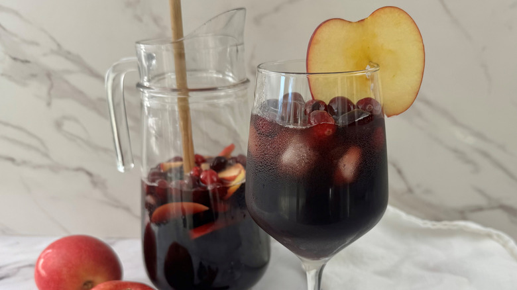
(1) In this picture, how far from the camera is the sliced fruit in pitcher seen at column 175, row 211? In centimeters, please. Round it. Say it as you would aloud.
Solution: Forty-eight centimetres
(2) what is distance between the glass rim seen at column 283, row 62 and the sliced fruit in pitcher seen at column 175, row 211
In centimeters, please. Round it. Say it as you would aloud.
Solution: Thirteen centimetres
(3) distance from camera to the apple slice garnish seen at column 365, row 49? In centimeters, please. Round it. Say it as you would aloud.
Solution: Forty-two centimetres
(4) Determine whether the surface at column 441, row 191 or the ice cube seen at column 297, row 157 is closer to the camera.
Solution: The ice cube seen at column 297, row 157
